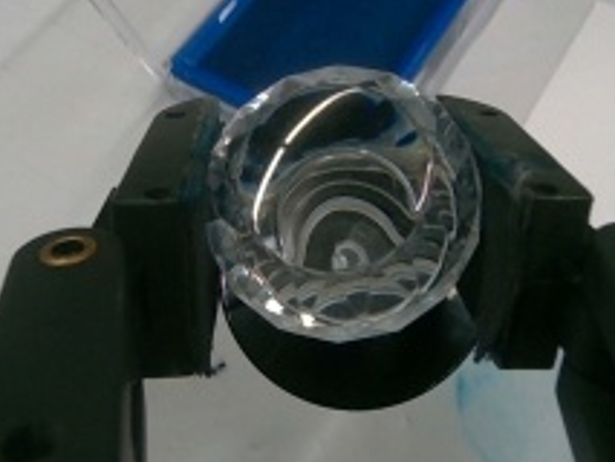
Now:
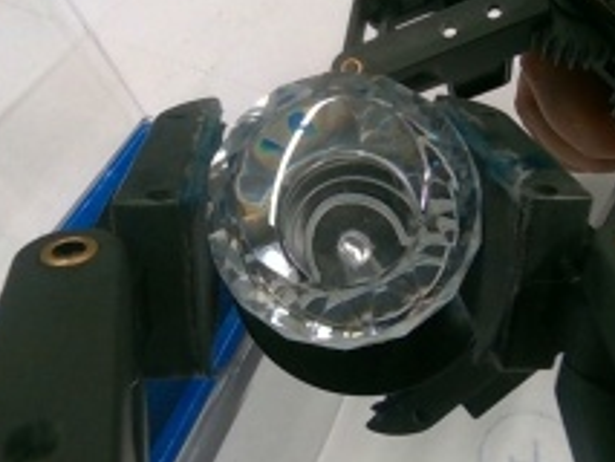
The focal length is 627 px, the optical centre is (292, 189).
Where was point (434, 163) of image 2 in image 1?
moved
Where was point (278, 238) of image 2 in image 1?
moved
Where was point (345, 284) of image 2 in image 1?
moved
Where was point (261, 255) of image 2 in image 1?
moved
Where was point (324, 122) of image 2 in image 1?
moved
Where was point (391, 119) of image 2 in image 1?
moved
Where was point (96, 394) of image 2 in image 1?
on the gripper
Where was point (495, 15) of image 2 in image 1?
out of view
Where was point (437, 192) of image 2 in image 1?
moved
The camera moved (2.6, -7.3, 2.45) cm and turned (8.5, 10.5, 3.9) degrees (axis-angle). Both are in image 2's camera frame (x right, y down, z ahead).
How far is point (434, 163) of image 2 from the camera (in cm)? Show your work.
In image 1: it moved, so can't triangulate
Depth ≈ 9.5 cm
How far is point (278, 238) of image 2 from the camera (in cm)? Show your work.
In image 1: it moved, so can't triangulate
Depth ≈ 9.3 cm
